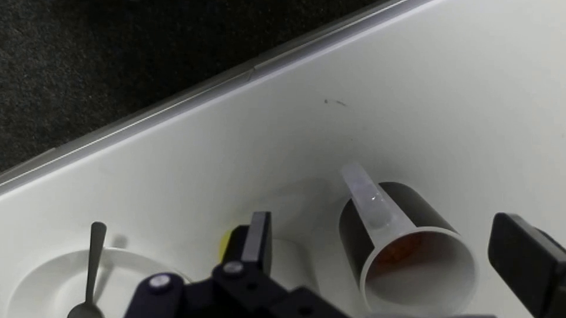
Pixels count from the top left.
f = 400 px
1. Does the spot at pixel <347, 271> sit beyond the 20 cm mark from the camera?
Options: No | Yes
Yes
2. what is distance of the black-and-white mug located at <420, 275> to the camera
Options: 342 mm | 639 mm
342 mm
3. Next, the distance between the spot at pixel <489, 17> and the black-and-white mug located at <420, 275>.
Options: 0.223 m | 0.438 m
0.223 m
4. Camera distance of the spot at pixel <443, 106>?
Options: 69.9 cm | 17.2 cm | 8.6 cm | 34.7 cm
34.7 cm
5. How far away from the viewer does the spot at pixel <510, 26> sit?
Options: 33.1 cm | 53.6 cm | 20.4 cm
33.1 cm
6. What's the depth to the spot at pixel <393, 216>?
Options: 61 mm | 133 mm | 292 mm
292 mm
